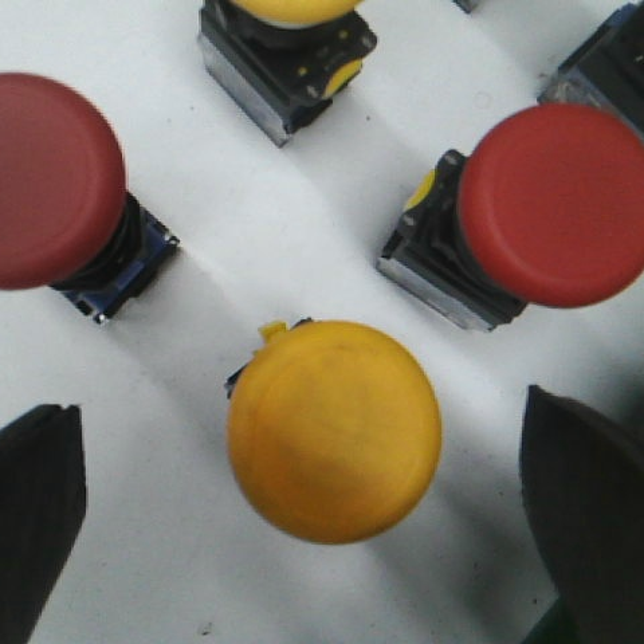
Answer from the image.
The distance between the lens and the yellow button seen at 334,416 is 11 centimeters.
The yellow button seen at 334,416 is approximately 4 centimeters in width.
